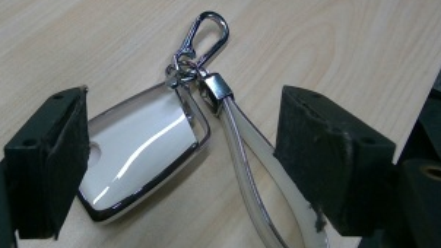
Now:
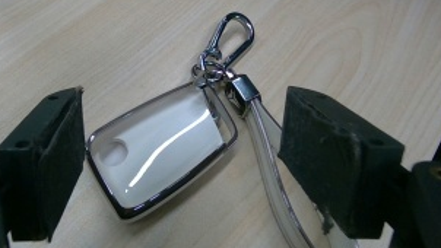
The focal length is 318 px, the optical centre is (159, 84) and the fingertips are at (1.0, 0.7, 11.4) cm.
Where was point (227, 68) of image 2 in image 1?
[201, 67]
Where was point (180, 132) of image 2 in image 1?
[154, 132]
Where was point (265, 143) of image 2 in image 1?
[237, 141]
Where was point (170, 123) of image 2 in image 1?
[144, 123]
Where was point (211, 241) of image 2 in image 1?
[185, 240]
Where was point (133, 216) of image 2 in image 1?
[107, 218]
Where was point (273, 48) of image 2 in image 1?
[248, 46]
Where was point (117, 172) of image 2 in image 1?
[91, 175]
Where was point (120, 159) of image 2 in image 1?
[93, 162]
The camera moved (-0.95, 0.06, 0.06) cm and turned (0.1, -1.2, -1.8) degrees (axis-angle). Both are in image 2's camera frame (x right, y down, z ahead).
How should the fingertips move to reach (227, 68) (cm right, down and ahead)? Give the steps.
Match in image 1: (201, 67)
Lens distortion: small
Without the rotation = (201, 67) rotated by (-0.1, 1.2, 1.8) degrees = (208, 69)
Shift in x = 208 - 227 = -19 px
Pixels from centre = 208 - 159 = 49 px
Depth = (focal length · move right - pixels from centre · move ahead) / shift = (318 · (-0.95) - 49 · 0.06) / (-19) = (-302.1 - 2.94) / (-19) = -305.04 / (-19) = 16.1 cm
Right of the camera = (x - centre x) · depth / focal length = (227 - 159) · 16.1 / 318 = 3.4 cm
Down from the camera = (y - centre y) · depth / focal length = (68 - 84) · 16.1 / 318 = -0.8 cm
From the fingertips = (right, down, depth) - fingertips = (3.4, -0.8, 16.1) - (1.0, 0.7, 11.4) = (2.4, -1.5, 4.7) cm
Between the fingers? no
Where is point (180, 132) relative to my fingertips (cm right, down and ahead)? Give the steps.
Match in image 1: (154, 132)
Lens distortion: small
Without the rotation = (154, 132) rotated by (-0.1, 1.2, 1.8) degrees = (159, 132)
Shift in x = 159 - 180 = -21 px
Pixels from centre = 159 - 159 = 0 px
Depth = (focal length · move right - pixels from centre · move ahead) / shift = (318 · (-0.95) - 0 · 0.06) / (-21) = (-302.1 - 0) / (-21) = -302.1 / (-21) = 14.4 cm
Right of the camera = (x - centre x) · depth / focal length = (180 - 159) · 14.4 / 318 = 1.0 cm
Down from the camera = (y - centre y) · depth / focal length = (132 - 84) · 14.4 / 318 = 2.2 cm
From the fingertips = (right, down, depth) - fingertips = (1.0, 2.2, 14.4) - (1.0, 0.7, 11.4) = (0.0, 1.5, 3.0) cm
Between the fingers? no
